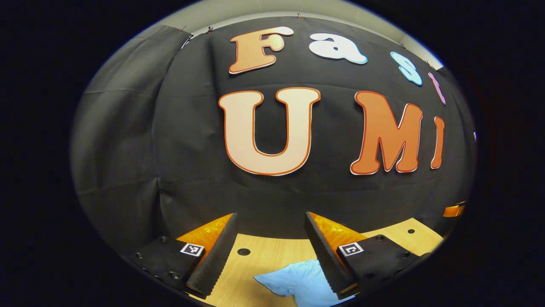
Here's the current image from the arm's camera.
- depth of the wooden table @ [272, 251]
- Its depth is about 45.1 centimetres.
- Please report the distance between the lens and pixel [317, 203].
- The depth is 44.9 centimetres.
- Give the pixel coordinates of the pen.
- This image doesn't seem to have a pen in it.
